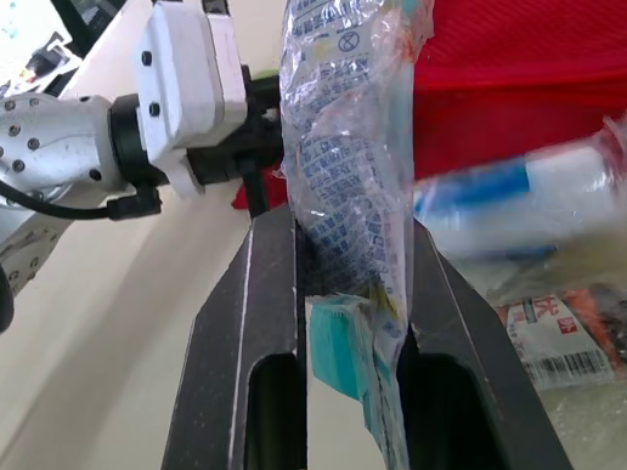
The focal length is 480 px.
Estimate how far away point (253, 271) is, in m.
0.071
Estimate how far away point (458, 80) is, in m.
0.209
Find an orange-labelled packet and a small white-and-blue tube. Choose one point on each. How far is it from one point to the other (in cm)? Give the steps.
Orange-labelled packet: at (576, 326), depth ≈ 12.9 cm
Small white-and-blue tube: at (540, 193), depth ≈ 16.4 cm
Difference in the image plane ≈ 3.7 cm
Depth difference = 16.4 - 12.9 = 3.5 cm
Straight-line distance = √(difference in the image plane² + depth difference²) = √(3.7² + 3.5²) = 5.1 cm
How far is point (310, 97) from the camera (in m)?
0.077
